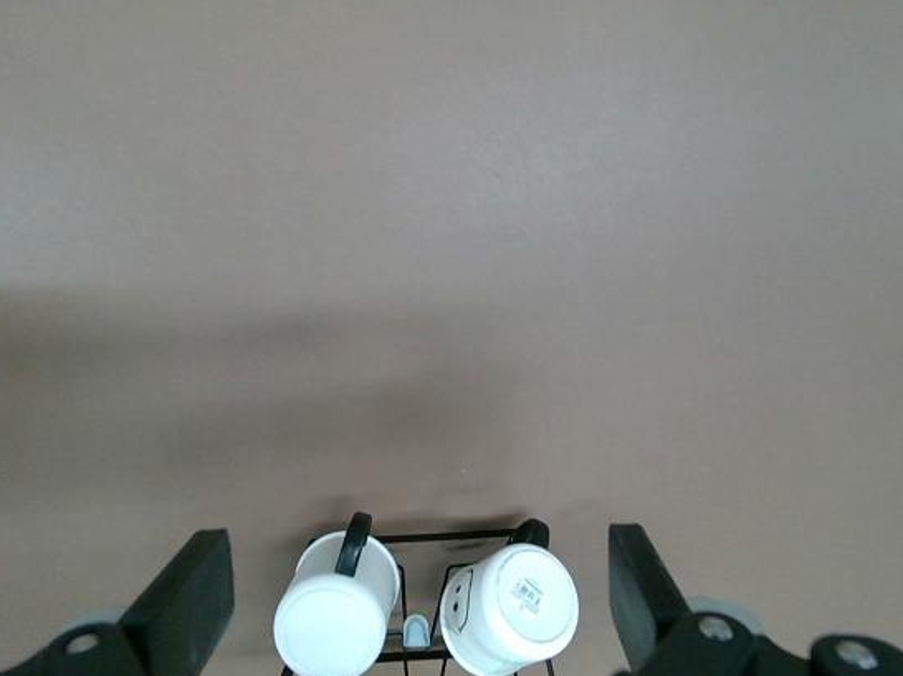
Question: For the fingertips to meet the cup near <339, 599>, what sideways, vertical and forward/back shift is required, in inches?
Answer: 3.2 to the left, then 7.9 down, then 11.9 forward

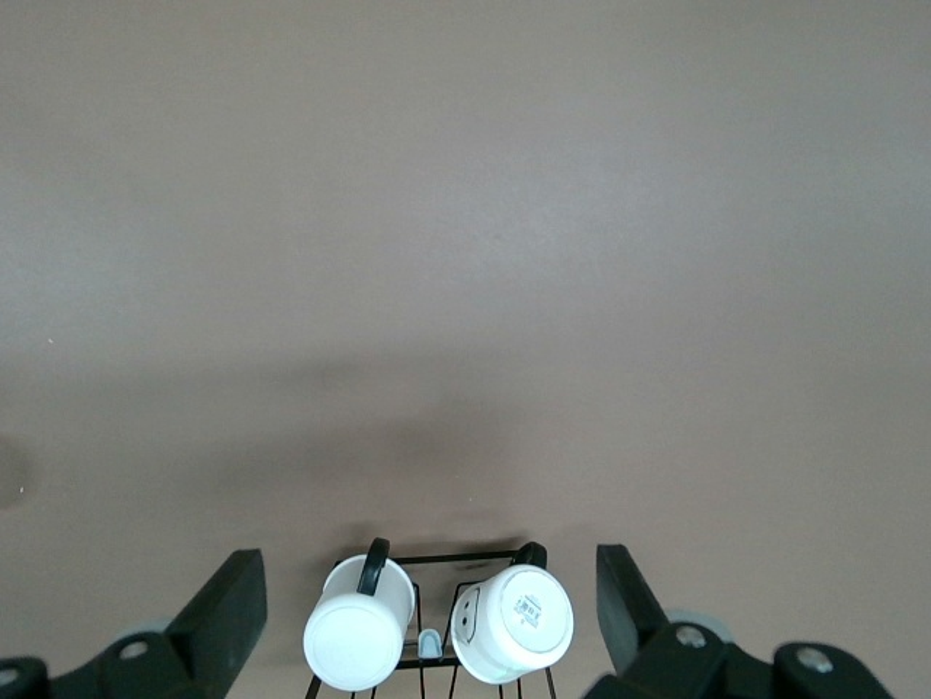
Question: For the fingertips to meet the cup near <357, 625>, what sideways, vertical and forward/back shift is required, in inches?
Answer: 3.3 to the left, then 8.3 down, then 11.7 forward

